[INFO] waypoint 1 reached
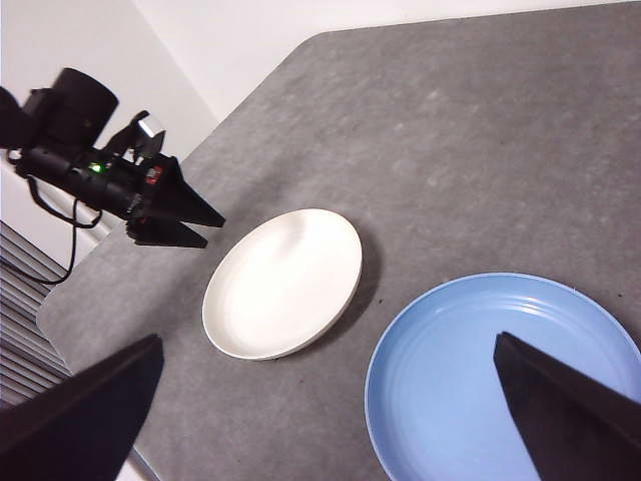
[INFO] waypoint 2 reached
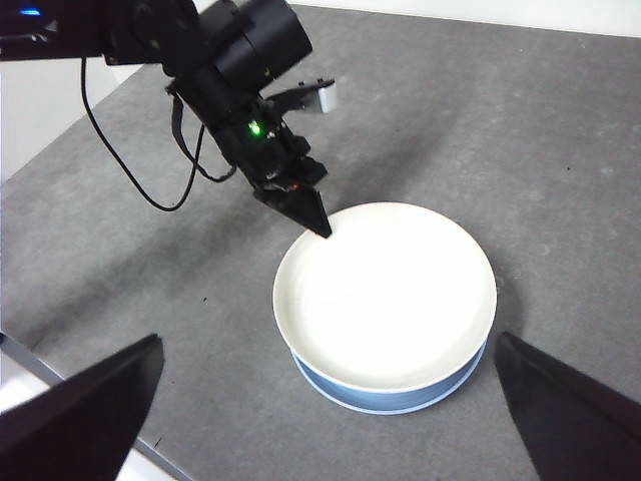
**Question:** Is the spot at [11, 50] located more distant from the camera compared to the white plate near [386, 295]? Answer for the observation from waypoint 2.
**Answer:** no

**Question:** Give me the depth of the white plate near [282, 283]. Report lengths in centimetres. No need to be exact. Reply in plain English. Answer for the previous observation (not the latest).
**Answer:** Close to 52 cm.

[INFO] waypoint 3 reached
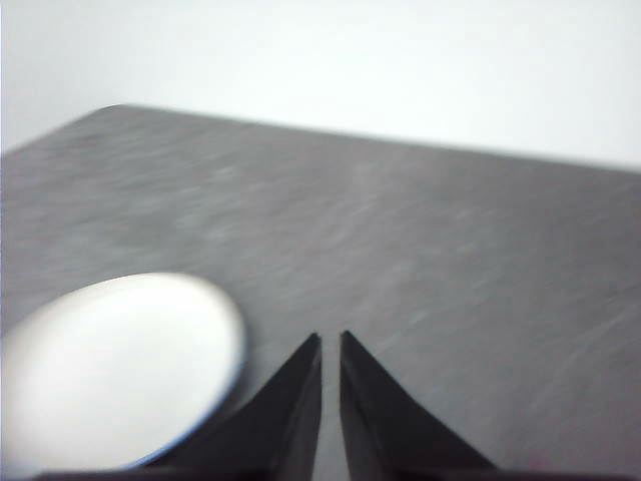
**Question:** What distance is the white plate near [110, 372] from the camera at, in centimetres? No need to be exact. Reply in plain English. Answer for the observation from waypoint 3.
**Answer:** I'd say 42 cm.

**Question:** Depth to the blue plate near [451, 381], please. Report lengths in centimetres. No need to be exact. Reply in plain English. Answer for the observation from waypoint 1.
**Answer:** Estimated at 37 cm.

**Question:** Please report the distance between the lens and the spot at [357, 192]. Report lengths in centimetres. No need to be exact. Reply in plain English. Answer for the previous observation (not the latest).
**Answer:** Maybe 59 cm.

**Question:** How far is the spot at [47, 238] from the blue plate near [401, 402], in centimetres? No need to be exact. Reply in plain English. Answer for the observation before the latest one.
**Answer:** 55 cm

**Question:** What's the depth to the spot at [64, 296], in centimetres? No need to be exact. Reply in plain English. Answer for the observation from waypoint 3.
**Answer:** Around 51 cm.

